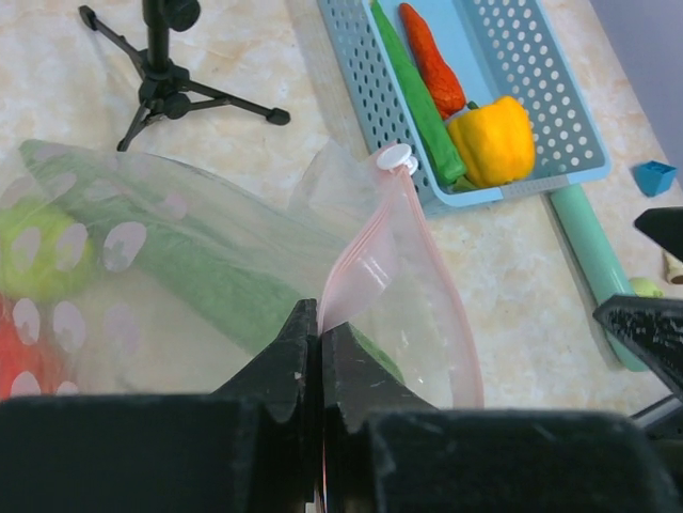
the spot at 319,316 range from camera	126mm
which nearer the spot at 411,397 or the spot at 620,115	the spot at 411,397
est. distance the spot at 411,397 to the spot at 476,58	548mm
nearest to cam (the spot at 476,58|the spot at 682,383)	the spot at 682,383
